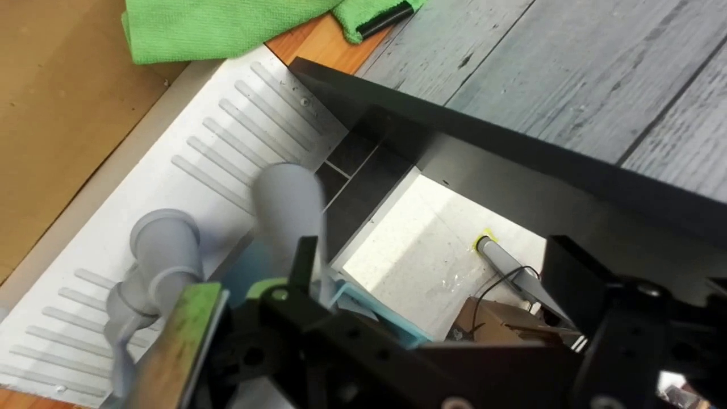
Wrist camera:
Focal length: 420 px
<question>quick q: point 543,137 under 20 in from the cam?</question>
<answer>yes</answer>
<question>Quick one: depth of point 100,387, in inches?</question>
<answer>Approximately 14.3 in.</answer>
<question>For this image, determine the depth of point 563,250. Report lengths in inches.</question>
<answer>Point 563,250 sits about 5.7 in away.</answer>
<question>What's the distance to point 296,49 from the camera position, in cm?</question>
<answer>About 32.1 cm from the camera.</answer>
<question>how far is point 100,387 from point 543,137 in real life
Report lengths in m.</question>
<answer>Somewhere around 0.404 m.</answer>
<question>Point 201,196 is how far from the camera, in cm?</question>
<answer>Roughly 33.1 cm.</answer>
